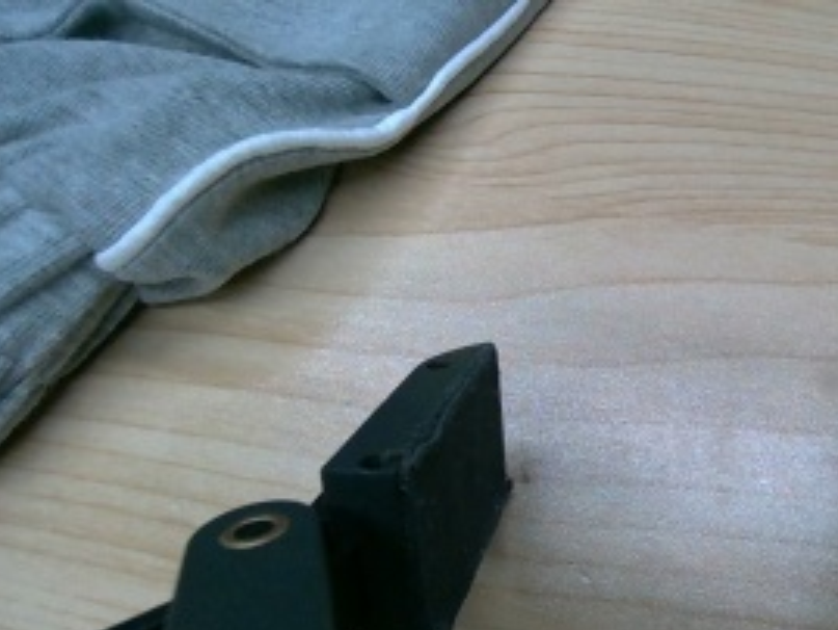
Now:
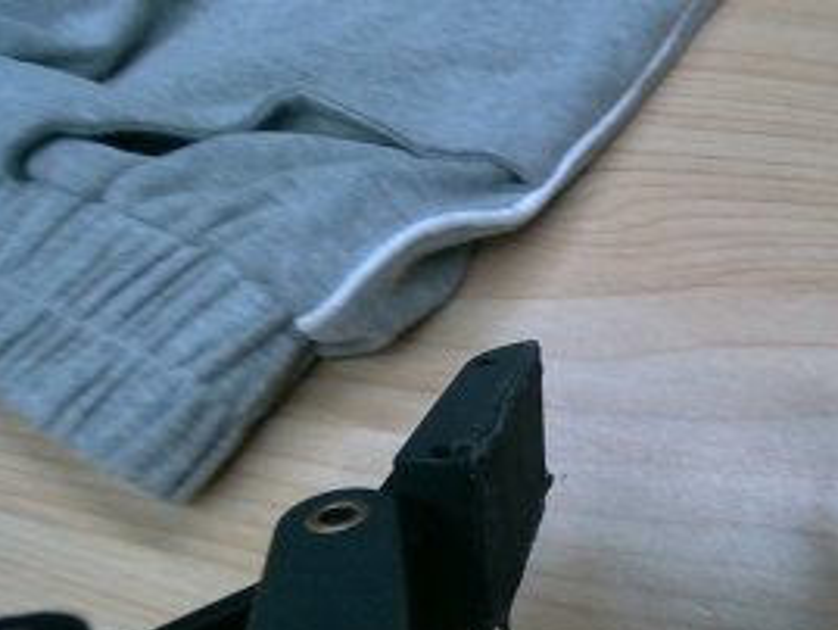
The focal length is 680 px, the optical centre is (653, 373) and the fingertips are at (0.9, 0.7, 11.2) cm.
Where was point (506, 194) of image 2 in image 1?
[368, 115]
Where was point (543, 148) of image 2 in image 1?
[410, 61]
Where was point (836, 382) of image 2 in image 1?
[740, 318]
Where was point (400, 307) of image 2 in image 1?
[233, 242]
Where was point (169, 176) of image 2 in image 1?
out of view
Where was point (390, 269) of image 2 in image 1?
[212, 195]
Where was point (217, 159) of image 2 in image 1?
[6, 70]
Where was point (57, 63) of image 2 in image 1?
out of view
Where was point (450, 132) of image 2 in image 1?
[304, 45]
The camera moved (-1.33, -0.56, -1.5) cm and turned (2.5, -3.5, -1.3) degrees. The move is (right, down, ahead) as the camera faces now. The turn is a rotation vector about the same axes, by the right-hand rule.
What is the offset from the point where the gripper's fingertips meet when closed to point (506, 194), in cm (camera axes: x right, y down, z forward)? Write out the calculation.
Match in image 1: (368, 115)
Lens distortion: small
Without the rotation = (368, 115) rotated by (-2.5, 3.5, 1.3) degrees = (425, 148)
Parallax in x = 425 - 506 = -81 px
Pixels from centre = 425 - 653 = -228 px
Depth = (focal length * move right - pixels from centre * move ahead) / parallax = (680 * (-1.33) - (-228) * (-1.5)) / (-81) = (-904.4 - 342) / (-81) = -1246.4 / (-81) = 15.4 cm
Right of the camera = (x - centre x) * depth / focal length = (506 - 653) * 15.4 / 680 = -3.3 cm
Down from the camera = (y - centre y) * depth / focal length = (194 - 373) * 15.4 / 680 = -4.1 cm
Offset = (right, down, depth) - fingertips = (-3.3, -4.1, 15.4) - (0.9, 0.7, 11.2) = (-4.2, -4.8, 4.2) cm
Between the fingers? no
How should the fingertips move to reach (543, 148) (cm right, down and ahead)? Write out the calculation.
Match in image 1: (410, 61)
Lens distortion: small
Without the rotation = (410, 61) rotated by (-2.5, 3.5, 1.3) degrees = (466, 97)
Parallax in x = 466 - 543 = -77 px
Pixels from centre = 466 - 653 = -187 px
Depth = (focal length * move right - pixels from centre * move ahead) / parallax = (680 * (-1.33) - (-187) * (-1.5)) / (-77) = (-904.4 - 280.5) / (-77) = -1184.9 / (-77) = 15.4 cm
Right of the camera = (x - centre x) * depth / focal length = (543 - 653) * 15.4 / 680 = -2.5 cm
Down from the camera = (y - centre y) * depth / focal length = (148 - 373) * 15.4 / 680 = -5.1 cm
Offset = (right, down, depth) - fingertips = (-2.5, -5.1, 15.4) - (0.9, 0.7, 11.2) = (-3.4, -5.8, 4.2) cm
Between the fingers? no
